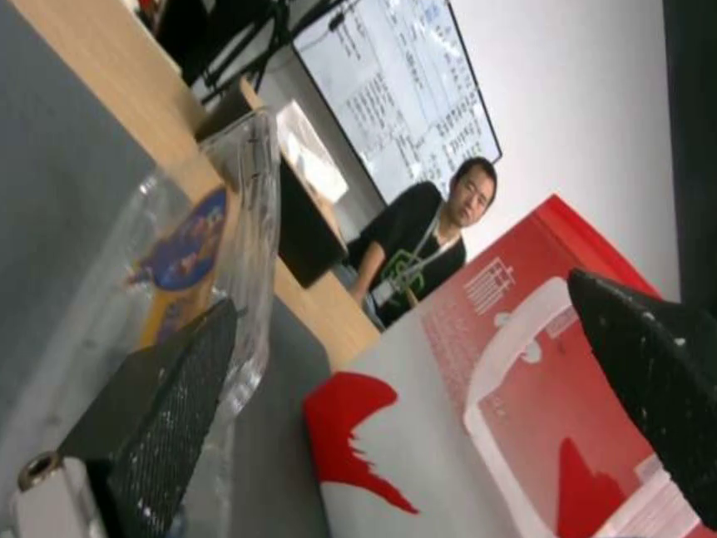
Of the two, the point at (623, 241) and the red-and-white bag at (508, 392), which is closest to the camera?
the red-and-white bag at (508, 392)

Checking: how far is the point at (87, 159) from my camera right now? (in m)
The point at (87, 159) sits about 0.308 meters away.

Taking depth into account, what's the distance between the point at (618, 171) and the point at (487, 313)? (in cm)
My estimate is 345.0 centimeters.

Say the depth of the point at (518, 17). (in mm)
2541 millimeters or so.

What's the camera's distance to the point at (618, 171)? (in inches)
122.9 inches.

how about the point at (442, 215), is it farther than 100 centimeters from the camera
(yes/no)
yes

